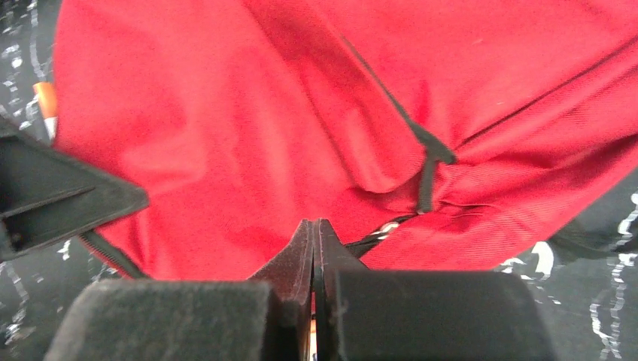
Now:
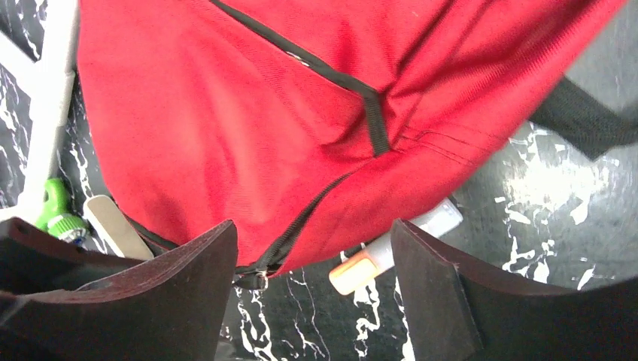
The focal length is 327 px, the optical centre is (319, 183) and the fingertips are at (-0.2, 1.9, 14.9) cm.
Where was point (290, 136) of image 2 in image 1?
[322, 174]
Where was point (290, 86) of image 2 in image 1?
[353, 125]
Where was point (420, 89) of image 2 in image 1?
[473, 164]
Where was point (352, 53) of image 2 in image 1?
[425, 115]
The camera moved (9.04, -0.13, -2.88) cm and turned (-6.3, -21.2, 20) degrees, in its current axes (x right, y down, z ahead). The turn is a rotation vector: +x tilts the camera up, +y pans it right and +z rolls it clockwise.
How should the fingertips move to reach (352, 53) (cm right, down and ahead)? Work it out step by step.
In image 1: (425, 115)
Lens distortion: small
Without the rotation = (425, 115) rotated by (6.3, 21.2, -20) degrees = (542, -7)
Disparity in x = 542 − 352 = 190 px
Pixels from centre = 542 − 319 = 223 px
Depth = (focal length × move right − pixels from centre × move ahead) / disparity = (327 × 9.04 − 223 × (-2.88)) / 190 = (2956.08 − (-642.24)) / 190 = 3598.32 / 190 = 18.9 cm
Right of the camera = (x − centre x) × depth / focal length = (352 − 319) × 18.9 / 327 = 1.9 cm
Down from the camera = (y − centre y) × depth / focal length = (53 − 183) × 18.9 / 327 = -7.5 cm
Offset = (right, down, depth) − fingertips = (1.9, -7.5, 18.9) − (-0.2, 1.9, 14.9) = (2.1, -9.4, 4.0) cm
Would closing now pinch that exact spot? no
